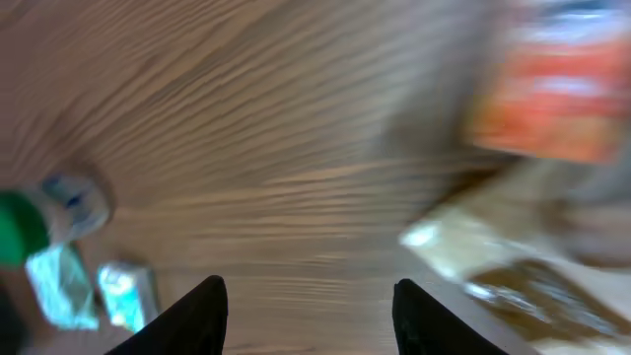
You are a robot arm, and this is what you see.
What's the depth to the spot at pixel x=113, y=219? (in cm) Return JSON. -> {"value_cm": 34.6}
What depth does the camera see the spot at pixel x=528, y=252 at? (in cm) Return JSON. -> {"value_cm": 17.0}
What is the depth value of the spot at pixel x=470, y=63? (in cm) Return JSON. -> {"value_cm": 17.4}
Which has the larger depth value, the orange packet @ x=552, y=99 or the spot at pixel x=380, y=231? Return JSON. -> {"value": "spot at pixel x=380, y=231"}
